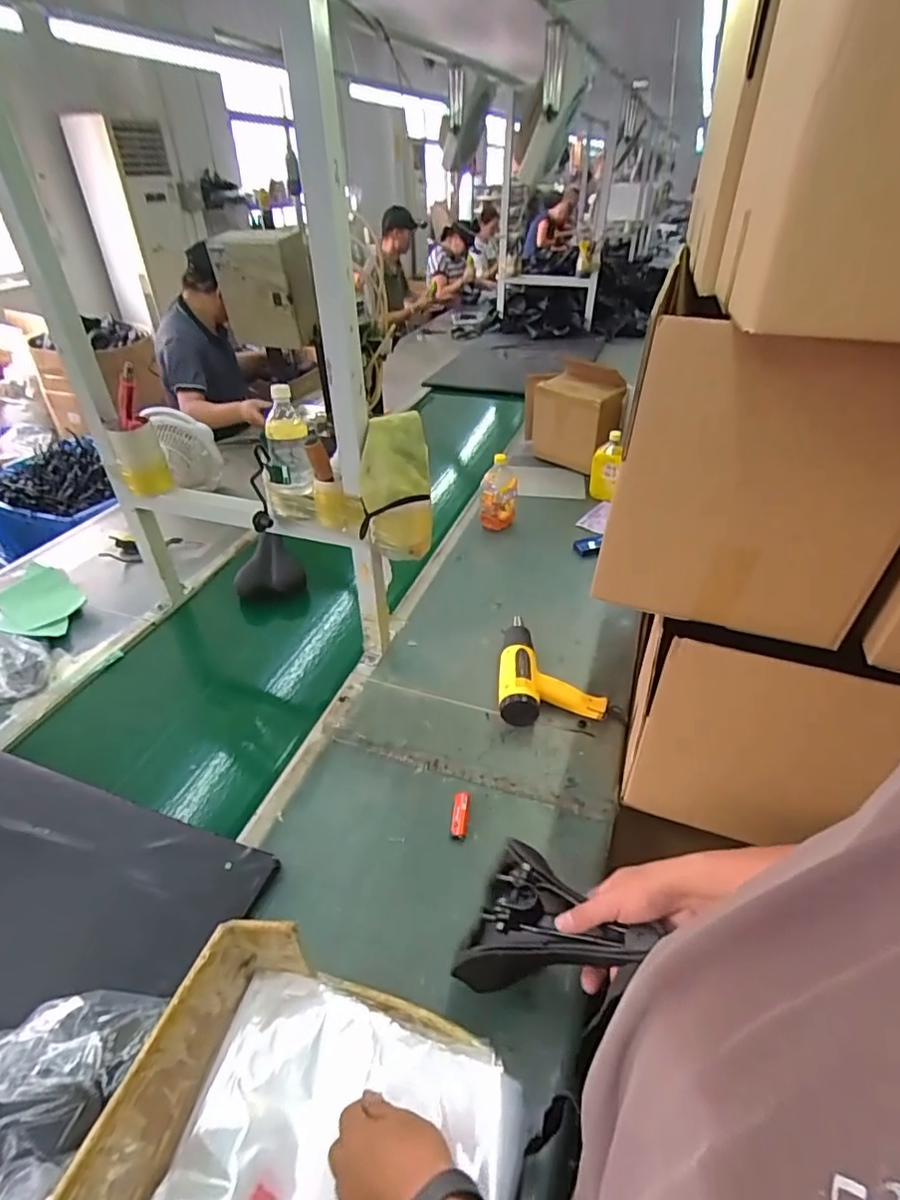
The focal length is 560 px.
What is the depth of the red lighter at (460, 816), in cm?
86.6
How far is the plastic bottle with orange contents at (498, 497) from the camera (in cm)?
151.6
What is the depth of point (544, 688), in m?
1.040
